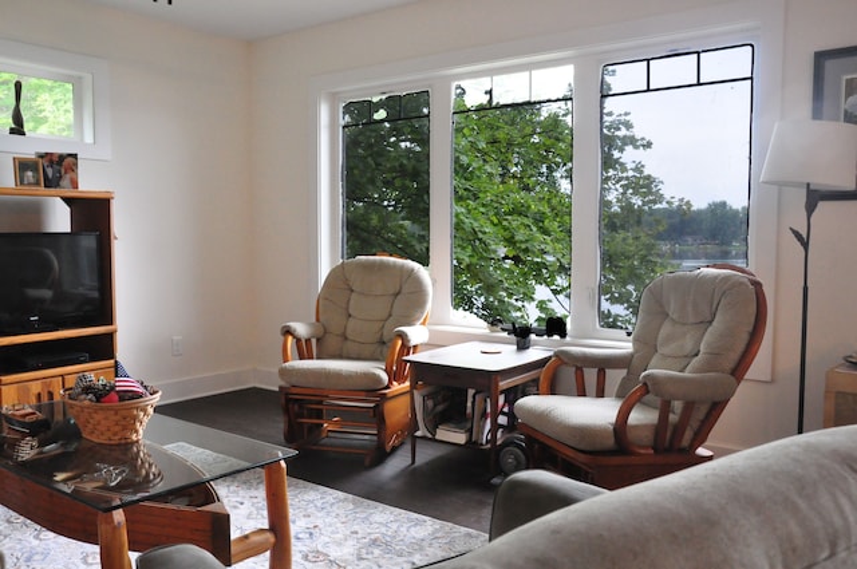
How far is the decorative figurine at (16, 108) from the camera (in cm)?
426.2
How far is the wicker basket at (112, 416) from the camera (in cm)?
240.6
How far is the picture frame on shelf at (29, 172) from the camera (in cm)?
407.8
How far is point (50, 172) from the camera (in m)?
4.152
